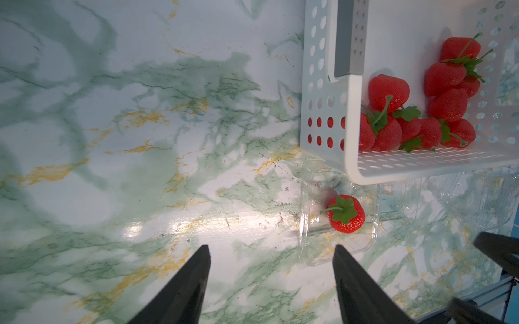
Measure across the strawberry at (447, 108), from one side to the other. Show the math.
Actual size ≈ 3.9 cm
Edge pixels: (447, 90), (447, 121)
Size in pixels = 121 − 90 = 31 px
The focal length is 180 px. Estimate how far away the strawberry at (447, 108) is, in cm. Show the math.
Depth = focal length × actual size ÷ size in pixels = 180 × 3.9 ÷ 31 = 22.6 cm
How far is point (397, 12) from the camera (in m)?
0.22
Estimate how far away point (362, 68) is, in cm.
10.9
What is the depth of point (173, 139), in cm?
15.2
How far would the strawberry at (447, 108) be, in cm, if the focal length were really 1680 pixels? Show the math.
Depth = focal length × actual size ÷ size in pixels = 1680 × 3.9 ÷ 31 = 211.4 cm
